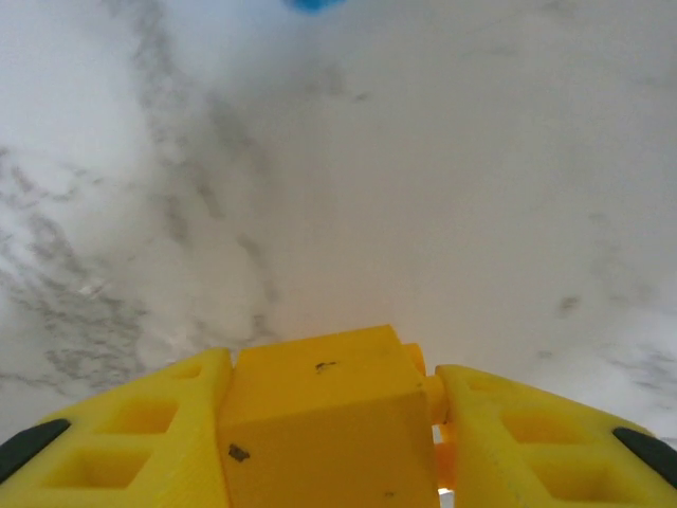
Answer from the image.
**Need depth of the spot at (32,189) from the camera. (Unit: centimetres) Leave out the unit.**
9.8

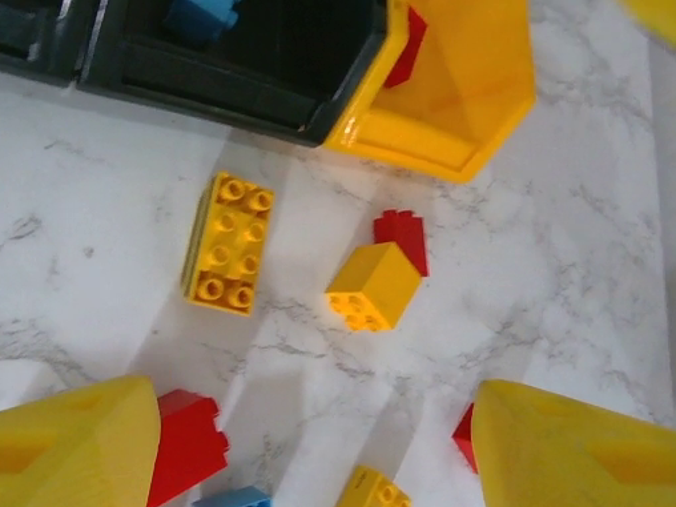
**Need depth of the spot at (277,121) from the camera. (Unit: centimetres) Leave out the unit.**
25.0

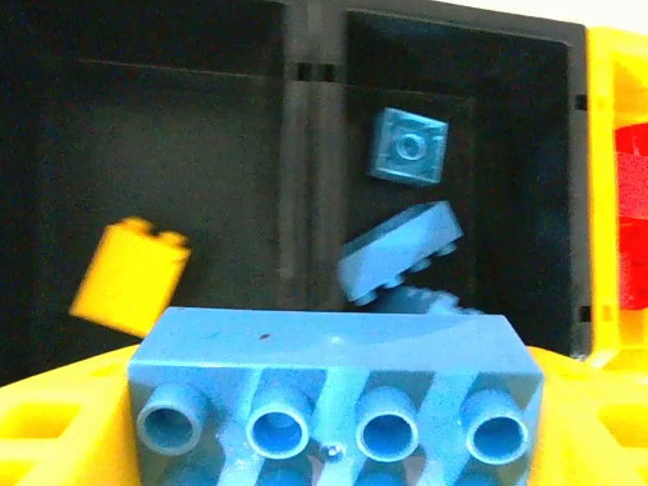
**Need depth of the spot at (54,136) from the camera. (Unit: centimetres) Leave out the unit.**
22.3

